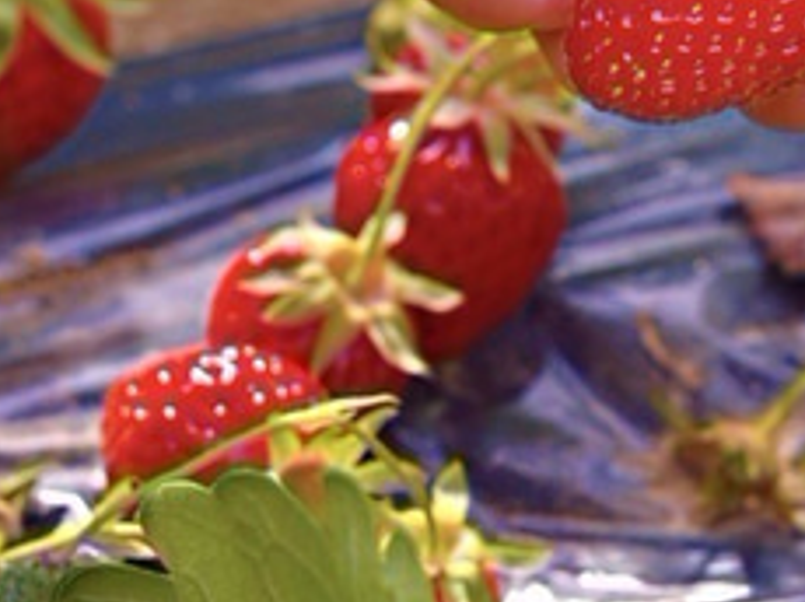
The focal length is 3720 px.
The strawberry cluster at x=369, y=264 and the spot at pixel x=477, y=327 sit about 1.3 inches from each other.
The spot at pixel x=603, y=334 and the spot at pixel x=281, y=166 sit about 2.8 inches from each other.
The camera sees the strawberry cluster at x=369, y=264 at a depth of 16.6 inches.
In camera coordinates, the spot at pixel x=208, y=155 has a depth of 20.6 inches.
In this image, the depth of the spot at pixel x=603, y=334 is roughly 18.3 inches.
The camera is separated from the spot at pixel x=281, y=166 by 20.4 inches.
